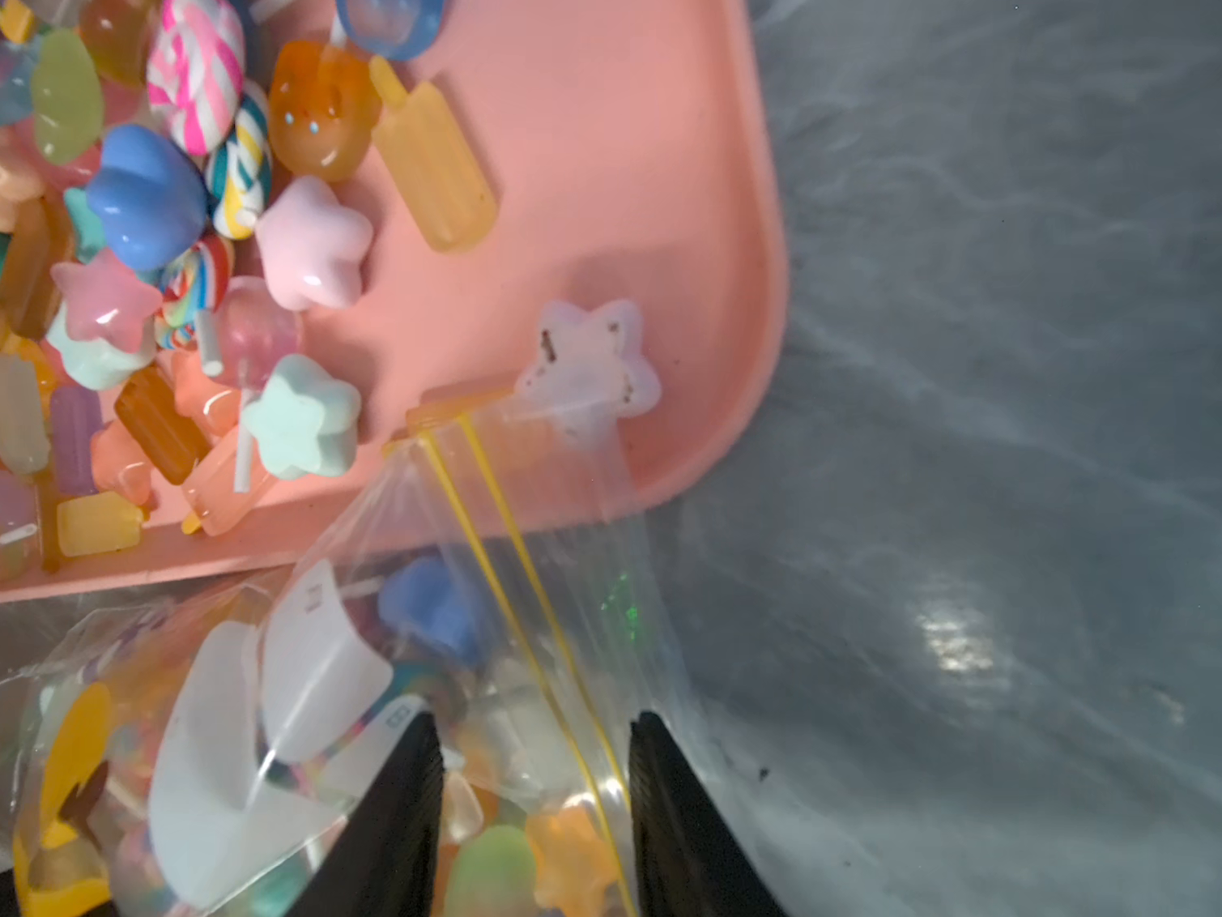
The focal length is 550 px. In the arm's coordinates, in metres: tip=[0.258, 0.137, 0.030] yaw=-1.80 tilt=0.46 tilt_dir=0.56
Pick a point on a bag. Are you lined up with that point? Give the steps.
Bag: at (364, 697)
Going straight down, the gripper lands at: (569, 681)
Error right in the image ≈ -0.022 m
Error up in the image ≈ 0.014 m (measured in the arm's xy plane; from this camera angle, the point appears below the landing spot)
Image right, in the arm's axes = (cos(yaw), sin(yaw)) = (cos(-1.80), sin(-1.80)) = (-0.227, -0.974)
Image up, in the arm's axes = (-sin(yaw), cos(yaw)) = (0.974, -0.227)
Move = error right × image right + error up × image up = -0.022 × (-0.227, -0.974) + 0.014 × (0.974, -0.227) = (0.019, 0.018) m
Goal = tip + move = (0.258, 0.137) + (0.019, 0.018) = (0.277, 0.155) m
Distance to move = √(0.019² + 0.018²) = 0.026 m
Lined up (within 0.02 m)? 0.026 ≥ 0.02, so no
